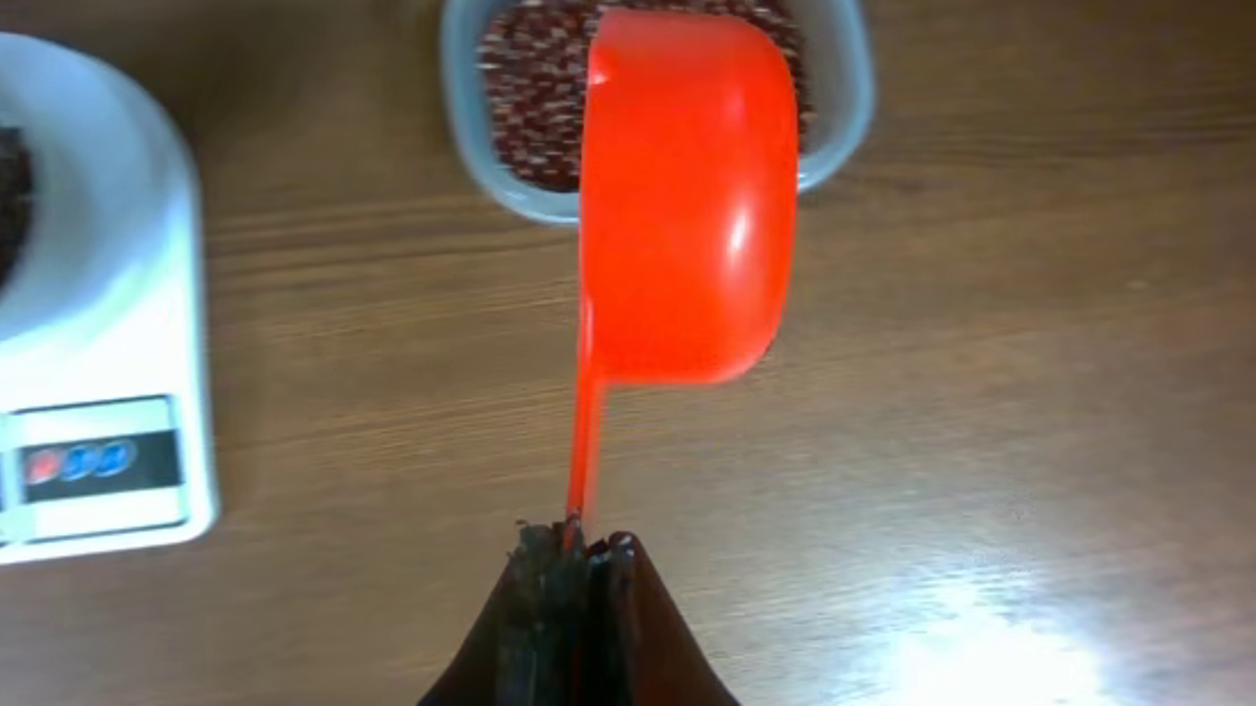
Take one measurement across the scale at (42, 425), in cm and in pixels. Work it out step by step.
Real span ≈ 21.5 cm
Edges: (45, 44), (45, 557)
Apparent span = 557 − 44 = 513 px
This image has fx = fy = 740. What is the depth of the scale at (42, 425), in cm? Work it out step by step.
Depth = focal length × real span ÷ apparent span = 740 × 21.5 ÷ 513 = 31.0 cm
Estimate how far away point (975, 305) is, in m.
0.352
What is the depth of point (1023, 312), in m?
0.353
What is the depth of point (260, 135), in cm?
34.8
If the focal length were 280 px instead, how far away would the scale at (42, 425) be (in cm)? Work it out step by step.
Depth = focal length × real span ÷ apparent span = 280 × 21.5 ÷ 513 = 11.7 cm
